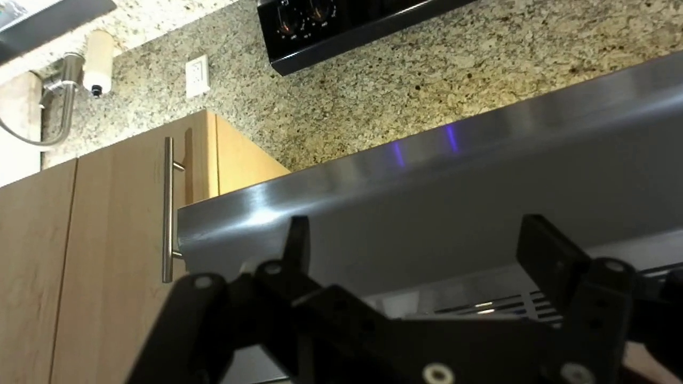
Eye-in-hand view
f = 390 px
what is distance of the point at column 223, row 65 to the camera
Answer in centimetres. Tell me briefly.
Answer: 101.8 centimeters.
Going by depth from the camera, is the point at column 562, row 342 the nearer one relative to the point at column 387, row 242? (Y/N)
Answer: Y
How far away does the point at column 94, row 248 sit from the point where this was shot? Answer in centimetres. Tell me briefly.
Answer: It's about 56.1 centimeters away.
For the point at column 317, row 42 and the point at column 144, row 179, whose distance to the camera is larger? Tell me briefly.
Answer: That would be the point at column 317, row 42.
